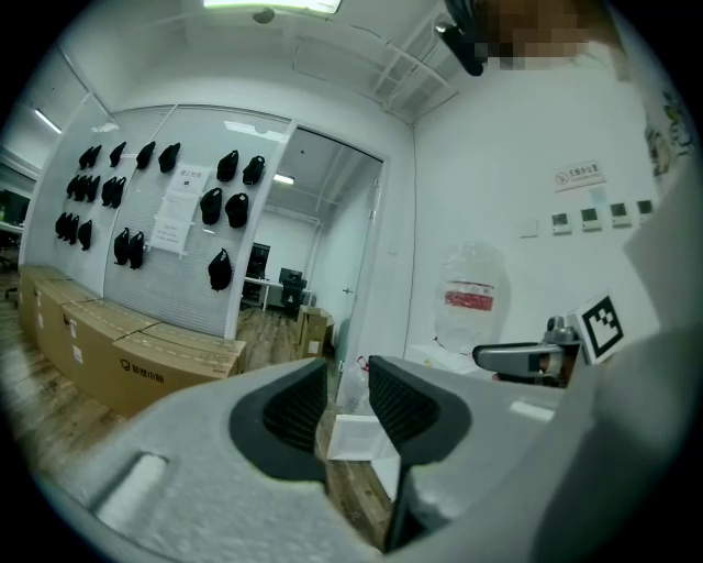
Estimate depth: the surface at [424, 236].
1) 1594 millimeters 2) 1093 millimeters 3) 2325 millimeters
2)
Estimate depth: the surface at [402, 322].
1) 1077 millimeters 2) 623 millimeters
1)
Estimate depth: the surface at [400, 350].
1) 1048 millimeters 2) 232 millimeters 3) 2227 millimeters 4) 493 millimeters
1)
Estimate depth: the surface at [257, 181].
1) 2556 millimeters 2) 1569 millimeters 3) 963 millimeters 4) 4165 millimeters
3)
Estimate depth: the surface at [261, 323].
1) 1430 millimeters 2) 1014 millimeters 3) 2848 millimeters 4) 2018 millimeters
3)
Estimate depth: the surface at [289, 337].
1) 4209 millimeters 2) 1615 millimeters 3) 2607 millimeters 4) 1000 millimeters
3)
